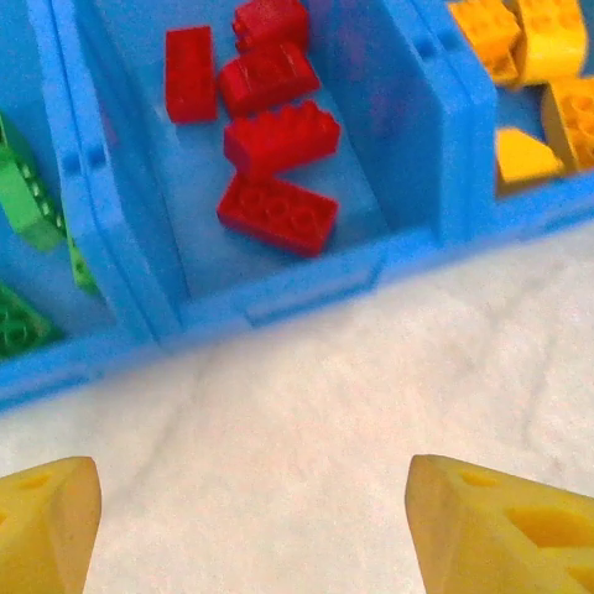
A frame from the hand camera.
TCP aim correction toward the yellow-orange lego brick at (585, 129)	0.19 meters right / 0.04 meters up
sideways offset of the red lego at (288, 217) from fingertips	0.02 meters right
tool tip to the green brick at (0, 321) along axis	0.18 meters
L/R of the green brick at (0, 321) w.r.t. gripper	left
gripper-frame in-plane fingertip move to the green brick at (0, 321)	0.14 meters left / 0.06 meters down
